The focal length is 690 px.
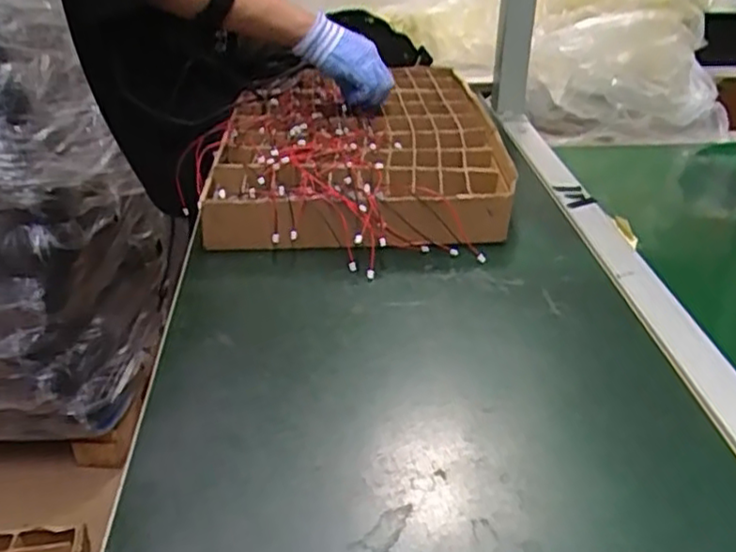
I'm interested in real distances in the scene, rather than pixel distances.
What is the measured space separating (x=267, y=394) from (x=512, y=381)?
181 mm

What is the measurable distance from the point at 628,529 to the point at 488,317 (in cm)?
21.6

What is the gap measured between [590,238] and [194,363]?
39.9 centimetres

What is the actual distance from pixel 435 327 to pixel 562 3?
82.8 centimetres

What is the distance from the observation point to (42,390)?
126.9 cm

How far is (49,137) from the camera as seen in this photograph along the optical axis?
1.22 meters

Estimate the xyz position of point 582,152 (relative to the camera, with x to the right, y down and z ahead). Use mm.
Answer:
(315, -181, 1011)

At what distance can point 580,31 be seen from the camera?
0.96 m

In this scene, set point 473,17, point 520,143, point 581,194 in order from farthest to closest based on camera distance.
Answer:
point 473,17, point 520,143, point 581,194

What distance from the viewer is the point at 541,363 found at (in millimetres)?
530

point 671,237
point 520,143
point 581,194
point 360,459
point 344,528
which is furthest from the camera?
point 671,237

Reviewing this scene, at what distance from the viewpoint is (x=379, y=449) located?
1.488ft

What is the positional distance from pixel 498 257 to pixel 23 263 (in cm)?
95.2

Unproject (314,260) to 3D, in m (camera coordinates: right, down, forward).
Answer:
(-0.051, -0.015, 0.667)

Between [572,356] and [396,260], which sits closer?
[572,356]

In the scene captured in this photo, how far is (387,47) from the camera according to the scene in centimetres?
107.1

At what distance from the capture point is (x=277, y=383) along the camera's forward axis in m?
0.52

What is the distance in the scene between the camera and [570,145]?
994 millimetres

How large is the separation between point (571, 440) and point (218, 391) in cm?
25.3

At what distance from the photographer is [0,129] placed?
1.21 metres

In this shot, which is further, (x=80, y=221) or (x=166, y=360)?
(x=80, y=221)

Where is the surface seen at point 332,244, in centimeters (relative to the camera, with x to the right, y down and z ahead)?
(-3.4, -3.1, 66.9)
